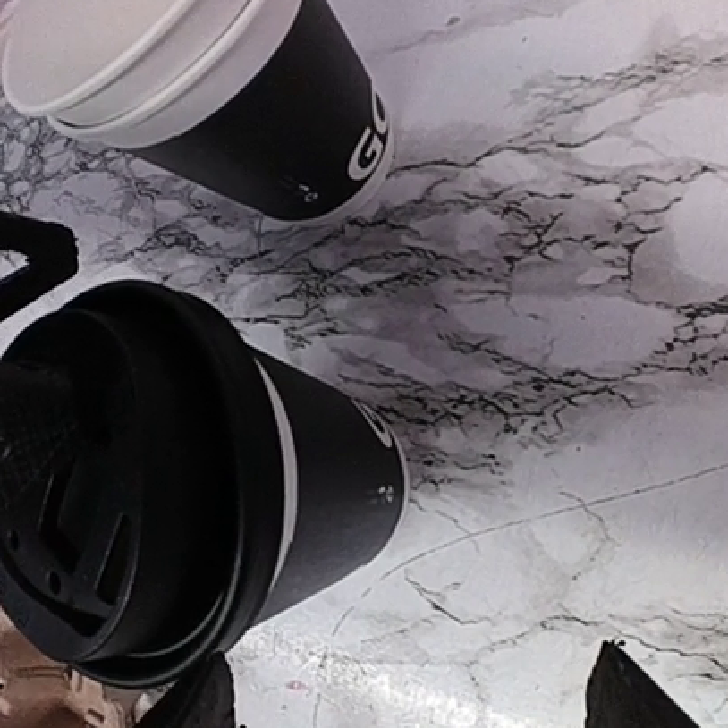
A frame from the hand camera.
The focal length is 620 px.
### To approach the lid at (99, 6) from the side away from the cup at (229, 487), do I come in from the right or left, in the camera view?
left

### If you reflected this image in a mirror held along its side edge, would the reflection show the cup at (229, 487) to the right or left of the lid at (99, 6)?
left

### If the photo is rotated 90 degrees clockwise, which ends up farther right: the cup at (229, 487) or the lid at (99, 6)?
the lid

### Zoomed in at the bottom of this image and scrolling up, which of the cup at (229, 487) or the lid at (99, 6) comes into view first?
the cup

